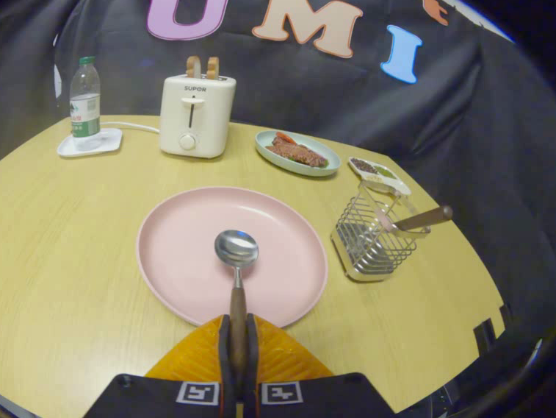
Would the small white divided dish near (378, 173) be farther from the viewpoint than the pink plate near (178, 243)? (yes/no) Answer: yes
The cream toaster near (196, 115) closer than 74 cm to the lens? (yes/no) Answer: yes
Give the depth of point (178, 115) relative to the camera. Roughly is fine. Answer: I'd say 36 cm.
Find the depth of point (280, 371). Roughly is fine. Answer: Somewhere near 7 cm.
